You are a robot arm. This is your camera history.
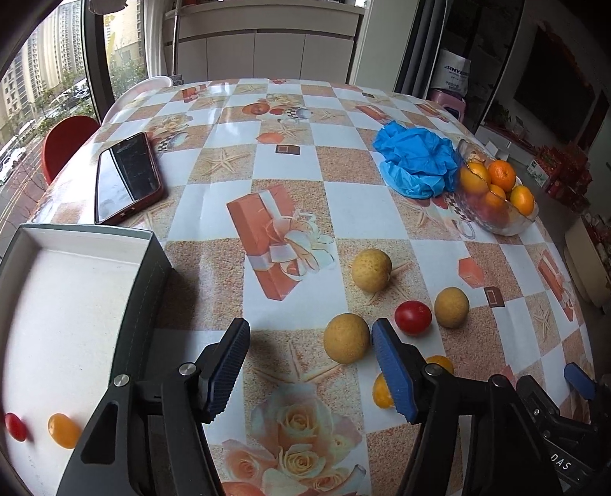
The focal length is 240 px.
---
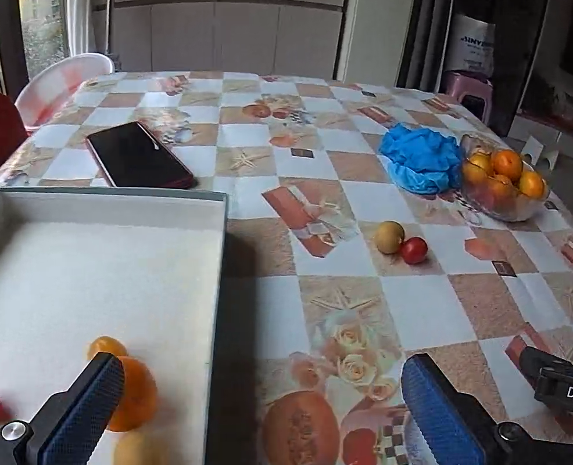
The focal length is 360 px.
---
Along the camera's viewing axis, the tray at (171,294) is 22 cm out.
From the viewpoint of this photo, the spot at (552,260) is 32 cm away.
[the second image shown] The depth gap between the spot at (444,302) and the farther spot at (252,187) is 8 cm.
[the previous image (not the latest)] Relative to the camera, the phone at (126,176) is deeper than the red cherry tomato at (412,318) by 6 cm.
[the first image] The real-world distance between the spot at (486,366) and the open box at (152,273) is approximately 23 cm.
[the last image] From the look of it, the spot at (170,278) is 23 cm from the camera.
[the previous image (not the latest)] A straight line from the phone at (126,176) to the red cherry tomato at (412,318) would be 28 cm long.
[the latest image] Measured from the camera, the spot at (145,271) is 23 cm away.
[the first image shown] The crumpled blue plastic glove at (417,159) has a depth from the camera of 21 cm.
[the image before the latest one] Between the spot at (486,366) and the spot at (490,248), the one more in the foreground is the spot at (486,366).
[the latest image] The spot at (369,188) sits 36 cm from the camera.
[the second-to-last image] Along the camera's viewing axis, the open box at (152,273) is 12 cm out.
